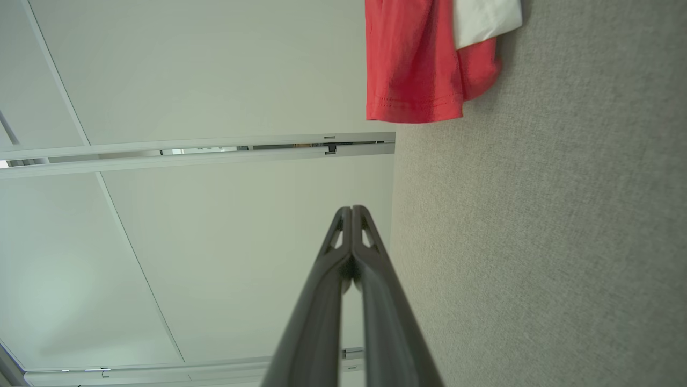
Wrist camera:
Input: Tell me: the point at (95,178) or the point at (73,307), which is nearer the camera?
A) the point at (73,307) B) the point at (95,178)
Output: B
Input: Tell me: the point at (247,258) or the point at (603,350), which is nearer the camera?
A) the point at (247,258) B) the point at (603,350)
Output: B
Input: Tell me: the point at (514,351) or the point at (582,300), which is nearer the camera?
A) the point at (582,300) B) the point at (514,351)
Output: A
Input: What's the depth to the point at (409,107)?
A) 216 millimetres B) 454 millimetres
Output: A
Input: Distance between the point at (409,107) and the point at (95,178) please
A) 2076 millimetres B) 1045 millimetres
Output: B
